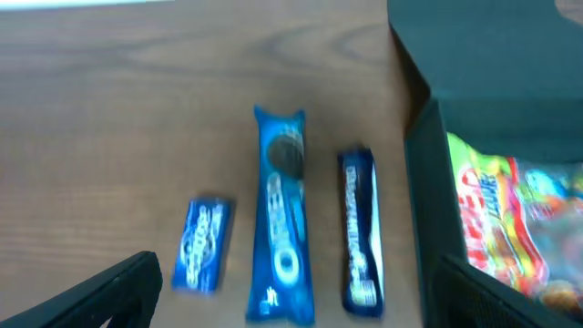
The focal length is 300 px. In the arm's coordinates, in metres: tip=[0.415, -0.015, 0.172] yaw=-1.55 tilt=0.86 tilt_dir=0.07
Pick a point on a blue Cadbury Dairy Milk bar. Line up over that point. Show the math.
Blue Cadbury Dairy Milk bar: pixel (363, 299)
Spot straight below the gripper: (301, 281)
Error right in the picture ≈ 0.048 m
Error up in the picture ≈ -0.013 m
Picture right, in the arm's axes = (cos(yaw), sin(yaw)) = (cos(-1.55), sin(-1.55)) = (0.021, -1.000)
Picture up, in the arm's axes = (-sin(yaw), cos(yaw)) = (1.000, 0.021)
Move = error right × picture right + error up × picture up = 0.048 × (0.021, -1.000) + (-0.013) × (1.000, 0.021) = (-0.012, -0.048) m
Goal = tip + move = (0.415, -0.015) + (-0.012, -0.048) = (0.403, -0.063) m
Length of the move = √((-0.012)² + (-0.048)²) = 0.049 m
Lined up to begin with (within 0.02 m)? 0.049 ≥ 0.02, so no
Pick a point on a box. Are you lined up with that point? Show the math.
Box: pixel (490, 51)
Spot straight below the gripper: (301, 281)
Error right in the picture ≈ 0.184 m
Error up in the picture ≈ 0.209 m
Picture right, in the arm's axes = (cos(yaw), sin(yaw)) = (cos(-1.55), sin(-1.55)) = (0.021, -1.000)
Picture up, in the arm's axes = (-sin(yaw), cos(yaw)) = (1.000, 0.021)
Move = error right × picture right + error up × picture up = 0.184 × (0.021, -1.000) + 0.209 × (1.000, 0.021) = (0.213, -0.180) m
Goal = tip + move = (0.415, -0.015) + (0.213, -0.180) = (0.628, -0.195) m
Length of the move = √(0.213² + (-0.180)²) = 0.279 m
Lined up (within 0.02 m)? 0.279 ≥ 0.02, so no
